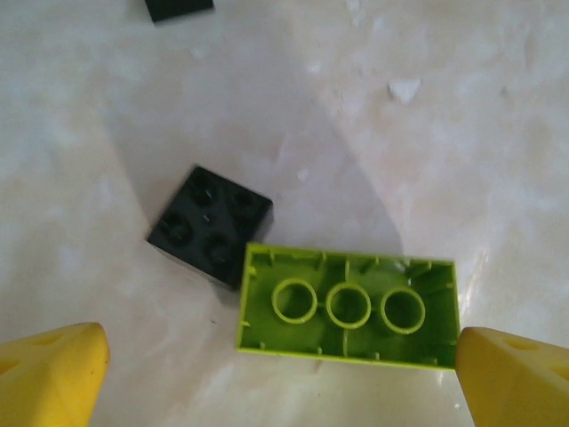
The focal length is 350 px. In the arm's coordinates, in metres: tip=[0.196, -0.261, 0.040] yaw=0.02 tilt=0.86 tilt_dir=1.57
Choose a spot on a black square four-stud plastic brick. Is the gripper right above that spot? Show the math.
Black square four-stud plastic brick: pixel (211, 225)
Spot straight below the gripper: (280, 347)
Gap right in the picture ≈ -0.022 m
Gap up in the picture ≈ 0.037 m
Picture right, in the arm's axes = (cos(yaw), sin(yaw)) = (cos(0.02), sin(0.02)) = (1.000, 0.020)
Picture up, in the arm's axes = (-sin(yaw), cos(yaw)) = (-0.020, 1.000)
Move = gap right × picture right + gap up × picture up = -0.022 × (1.000, 0.020) + 0.037 × (-0.020, 1.000) = (-0.023, 0.037) m
Target = tip + move = (0.196, -0.261) + (-0.023, 0.037) = (0.173, -0.224) m
Distance to move = √((-0.023)² + 0.037²) = 0.044 m
Lined up (within 0.02 m)? 0.044 ≥ 0.02, so no
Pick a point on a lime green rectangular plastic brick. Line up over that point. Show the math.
Lime green rectangular plastic brick: pixel (347, 307)
Spot straight below the gripper: (280, 347)
Gap right in the picture ≈ 0.022 m
Gap up in the picture ≈ 0.013 m
Picture right, in the arm's axes = (cos(yaw), sin(yaw)) = (cos(0.02), sin(0.02)) = (1.000, 0.020)
Picture up, in the arm's axes = (-sin(yaw), cos(yaw)) = (-0.020, 1.000)
Move = gap right × picture right + gap up × picture up = 0.022 × (1.000, 0.020) + 0.013 × (-0.020, 1.000) = (0.022, 0.013) m
Target = tip + move = (0.196, -0.261) + (0.022, 0.013) = (0.218, -0.248) m
Distance to move = √(0.022² + 0.013²) = 0.026 m
Lined up to begin with (within 0.02 m)? 0.026 ≥ 0.02, so no
